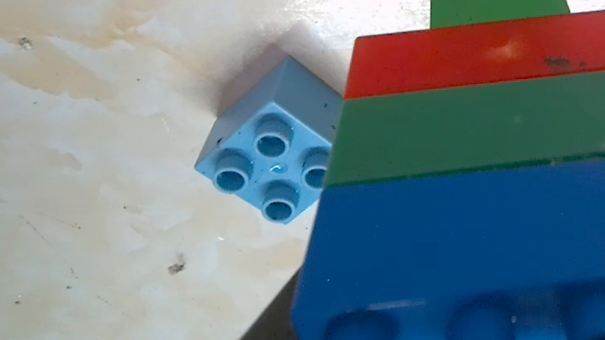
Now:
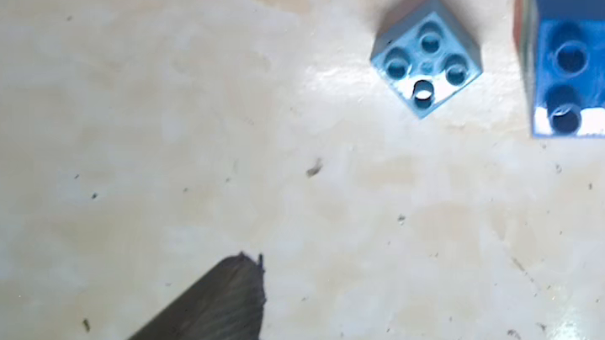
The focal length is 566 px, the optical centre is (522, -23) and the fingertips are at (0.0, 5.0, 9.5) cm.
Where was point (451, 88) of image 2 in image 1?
[313, 191]
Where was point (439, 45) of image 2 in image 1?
[287, 142]
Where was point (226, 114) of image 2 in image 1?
[40, 220]
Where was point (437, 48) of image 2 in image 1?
[284, 147]
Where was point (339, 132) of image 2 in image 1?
[198, 225]
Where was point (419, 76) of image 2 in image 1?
[270, 177]
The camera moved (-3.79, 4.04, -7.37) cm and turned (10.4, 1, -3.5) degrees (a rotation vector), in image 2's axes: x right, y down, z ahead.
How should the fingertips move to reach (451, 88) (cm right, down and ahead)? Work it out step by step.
Match in image 1: (313, 191)
Lens distortion: small
With the camera's turn undone = (313, 191) rotated by (-10.4, -1, 3.5) degrees = (265, 305)
Disparity in y = 305 − 88 = 217 px
Pixels from centre = 305 − (-23) = 328 px
Depth = (focal length × move down − pixels from centre × move ahead) ÷ disparity = (566 × 4.04 − 328 × (-7.37)) ÷ 217 = (2286.64 − (-2417.36)) ÷ 217 = 4704 ÷ 217 = 21.7 cm
Right of the camera ≈ -2.7 cm
Down from the camera ≈ 4.0 cm
Offset = (right, down, depth) − fingertips = (-2.7, 4.0, 21.7) − (0.0, 5.0, 9.5) = (-2.7, -1.0, 12.2) cm
Between the fingers? no
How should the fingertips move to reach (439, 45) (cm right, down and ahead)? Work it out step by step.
Match in image 1: (287, 142)
Lens distortion: small
With the camera's turn undone = (287, 142) rotated by (-10.4, -1, 3.5) degrees = (244, 246)
Disparity in y = 246 − 45 = 201 px
Pixels from centre = 246 − (-23) = 269 px
Depth = (focal length × move down − pixels from centre × move ahead) ÷ disparity = (566 × 4.04 − 269 × (-7.37)) ÷ 201 = (2286.64 − (-1982.53)) ÷ 201 = 4269.17 ÷ 201 = 21.2 cm
Right of the camera = (x − centre x) × depth ÷ focal length = (439 − 522) × 21.2 ÷ 566 = -3.1 cm
Down from the camera = (y − centre y) × depth ÷ focal length = (45 − (-23)) × 21.2 ÷ 566 = 2.5 cm
Offset = (right, down, depth) − fingertips = (-3.1, 2.5, 21.2) − (0.0, 5.0, 9.5) = (-3.1, -2.5, 11.7) cm
Between the fingers? no
